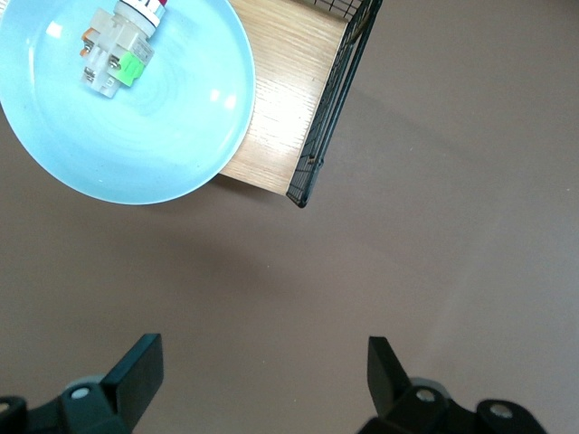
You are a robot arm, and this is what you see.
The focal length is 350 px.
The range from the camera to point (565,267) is 50.7 centimeters.
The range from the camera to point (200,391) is 49.1 centimeters.
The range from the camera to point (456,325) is 50.7 centimeters.
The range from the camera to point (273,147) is 29.1 centimeters.
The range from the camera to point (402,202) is 47.2 centimeters.
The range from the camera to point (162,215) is 44.8 centimeters.
